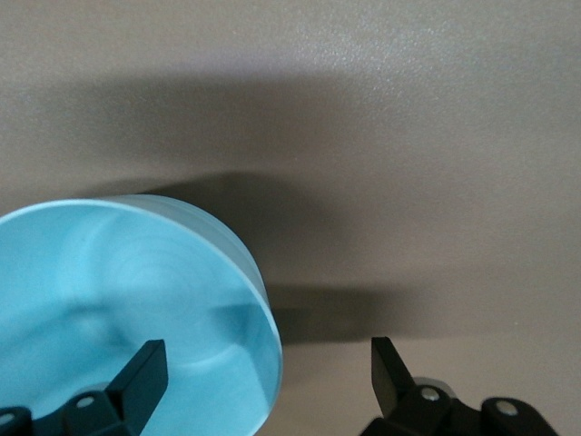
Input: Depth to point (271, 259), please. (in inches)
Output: 6.2 in
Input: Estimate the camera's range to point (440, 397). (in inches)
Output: 4.0 in
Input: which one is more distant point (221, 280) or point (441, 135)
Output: Point (221, 280)
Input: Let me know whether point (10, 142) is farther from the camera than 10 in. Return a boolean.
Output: False
